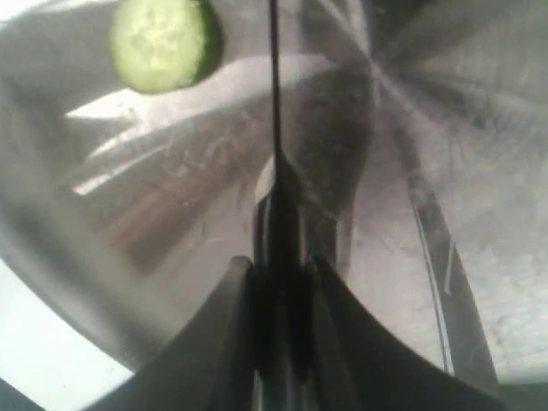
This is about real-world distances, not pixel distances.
* **pixel (x=364, y=333) ↔ pixel (x=319, y=308) distance:** 14 millimeters
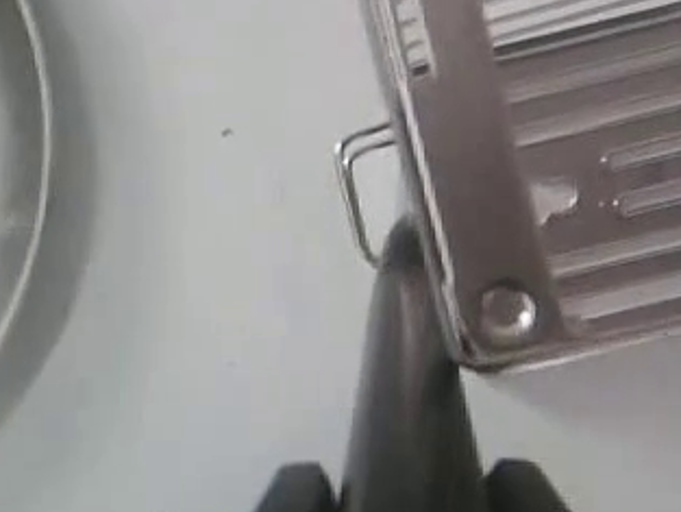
* **pixel (x=127, y=127) ↔ pixel (x=153, y=273) distance:** 49 millimeters
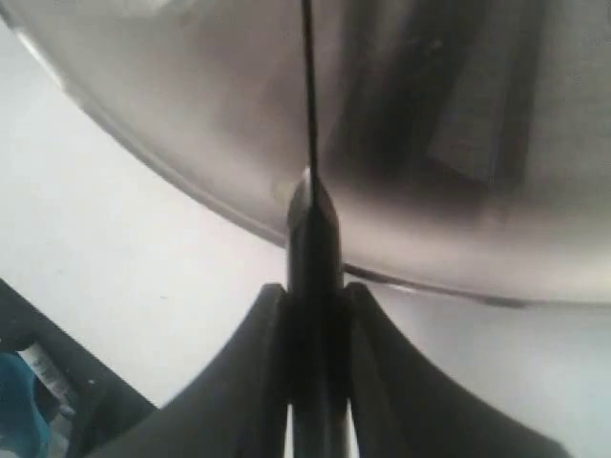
* **pixel (x=522, y=368) ↔ pixel (x=496, y=122) distance:** 78 millimeters
